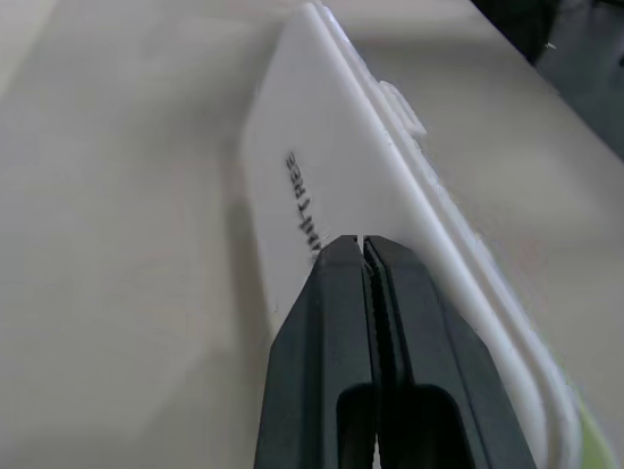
How far into the scene is the spot at <364, 276>, counting from the camera? I need it in inches. Reply in plain English.
Answer: Estimated at 3.0 inches.
If I'm looking through this camera, how far away is the spot at <279, 345>? I need it in inches. Reply in plain English.
Answer: Somewhere near 2.6 inches.
From where this photo was taken, how far away is the spot at <475, 336>? I need it in inches. Reply in plain English.
Answer: Approximately 2.7 inches.
whats closer to the camera the spot at <592, 153> or the spot at <473, 336>
Reply in plain English.
Answer: The spot at <473, 336>, by the look of it.
